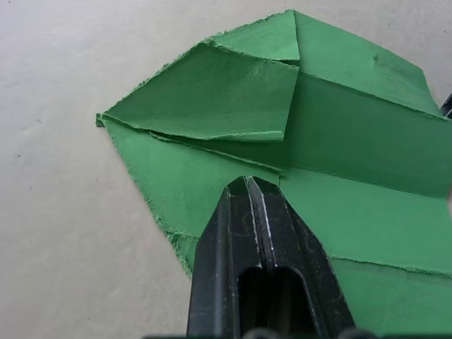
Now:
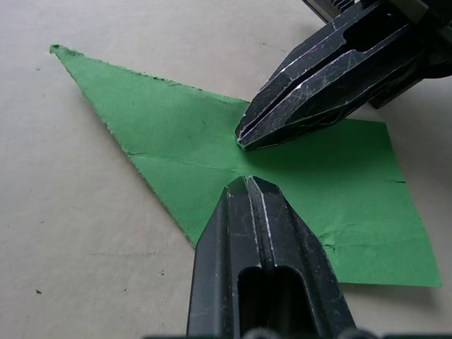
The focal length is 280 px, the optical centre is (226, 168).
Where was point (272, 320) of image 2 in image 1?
on the gripper
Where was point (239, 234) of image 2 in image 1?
on the gripper
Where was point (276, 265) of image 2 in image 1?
on the gripper
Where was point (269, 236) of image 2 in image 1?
on the gripper
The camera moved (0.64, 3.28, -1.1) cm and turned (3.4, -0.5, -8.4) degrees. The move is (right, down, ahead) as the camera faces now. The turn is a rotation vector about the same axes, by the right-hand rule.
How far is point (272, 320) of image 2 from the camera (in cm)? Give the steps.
In image 1: it moves with the camera, so can't triangulate
Depth ≈ 5.8 cm
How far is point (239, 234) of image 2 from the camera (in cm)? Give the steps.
In image 1: it moves with the camera, so can't triangulate
Depth ≈ 6.2 cm
